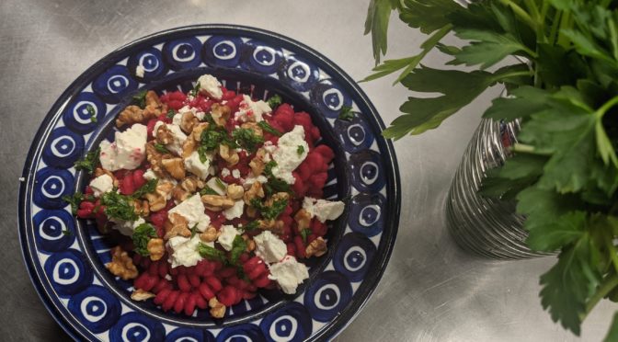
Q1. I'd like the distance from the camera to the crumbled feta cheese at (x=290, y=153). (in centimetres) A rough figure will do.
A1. approximately 55 centimetres

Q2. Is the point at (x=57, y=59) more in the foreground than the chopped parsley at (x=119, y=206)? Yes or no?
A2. no

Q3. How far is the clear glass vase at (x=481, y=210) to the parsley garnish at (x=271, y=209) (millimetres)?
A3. approximately 139 millimetres

